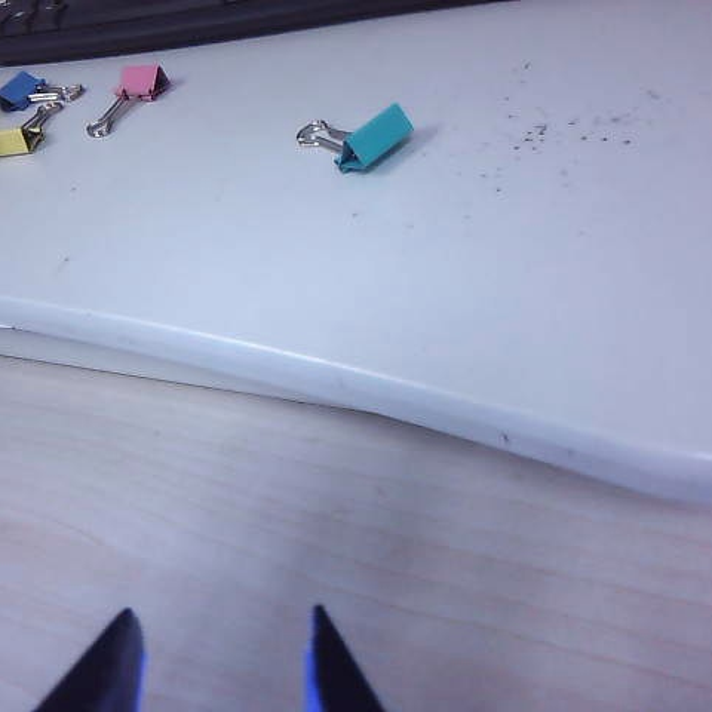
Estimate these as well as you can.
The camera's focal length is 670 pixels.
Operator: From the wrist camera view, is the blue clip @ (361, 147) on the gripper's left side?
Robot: no
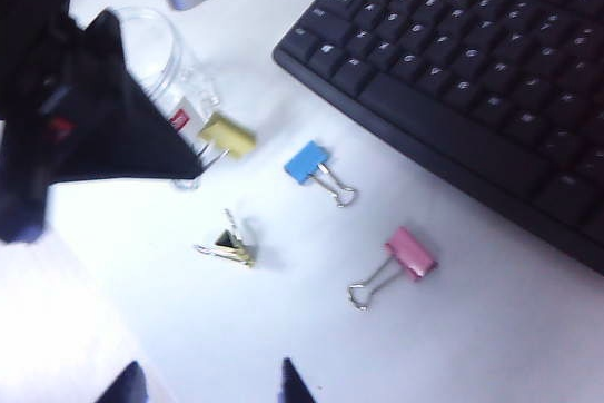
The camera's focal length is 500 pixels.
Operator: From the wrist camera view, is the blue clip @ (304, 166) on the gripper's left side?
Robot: no
